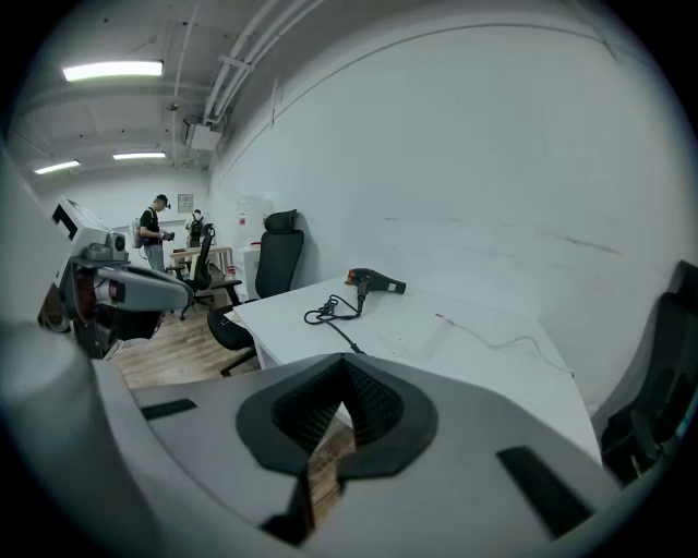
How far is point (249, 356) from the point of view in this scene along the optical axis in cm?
109.8

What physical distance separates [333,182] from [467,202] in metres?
0.70

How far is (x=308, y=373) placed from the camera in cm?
8.0

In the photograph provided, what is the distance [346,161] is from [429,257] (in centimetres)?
66.8

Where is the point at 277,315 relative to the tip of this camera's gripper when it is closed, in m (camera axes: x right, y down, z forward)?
(-0.199, 0.065, 0.351)

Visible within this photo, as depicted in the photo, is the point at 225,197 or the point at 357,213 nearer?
the point at 357,213

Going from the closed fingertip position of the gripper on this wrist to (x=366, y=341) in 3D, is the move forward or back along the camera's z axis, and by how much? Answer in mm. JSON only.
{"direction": "forward", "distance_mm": 258}

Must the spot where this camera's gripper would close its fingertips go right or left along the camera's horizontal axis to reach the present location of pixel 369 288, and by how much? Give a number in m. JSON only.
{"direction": "right", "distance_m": 0.093}

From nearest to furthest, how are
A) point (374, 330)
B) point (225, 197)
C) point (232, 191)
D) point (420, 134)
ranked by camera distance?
point (374, 330) → point (420, 134) → point (232, 191) → point (225, 197)

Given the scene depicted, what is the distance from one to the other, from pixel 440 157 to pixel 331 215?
0.63 m

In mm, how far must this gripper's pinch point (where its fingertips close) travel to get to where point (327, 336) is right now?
286

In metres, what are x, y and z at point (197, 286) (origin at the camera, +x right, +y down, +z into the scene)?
(-1.872, 0.134, 1.650)

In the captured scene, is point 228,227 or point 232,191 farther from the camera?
point 228,227

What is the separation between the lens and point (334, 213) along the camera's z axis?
3.013ft

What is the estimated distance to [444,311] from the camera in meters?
0.50

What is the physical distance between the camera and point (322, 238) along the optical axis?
101.5 cm

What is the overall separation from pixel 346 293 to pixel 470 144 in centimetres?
77.0

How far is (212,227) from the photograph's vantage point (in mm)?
1835

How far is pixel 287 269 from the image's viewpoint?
41.40 inches

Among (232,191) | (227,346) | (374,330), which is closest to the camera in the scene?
(374,330)

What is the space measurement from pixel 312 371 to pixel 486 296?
70.4 centimetres

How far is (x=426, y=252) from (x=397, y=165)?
41.1 cm

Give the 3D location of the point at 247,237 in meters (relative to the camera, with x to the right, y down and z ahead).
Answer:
(-0.889, -0.341, 1.313)

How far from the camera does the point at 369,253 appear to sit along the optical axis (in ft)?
2.69

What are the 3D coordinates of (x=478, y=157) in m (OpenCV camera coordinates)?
(0.487, -0.440, 0.438)

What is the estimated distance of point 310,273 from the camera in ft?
3.77

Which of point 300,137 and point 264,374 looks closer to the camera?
point 264,374
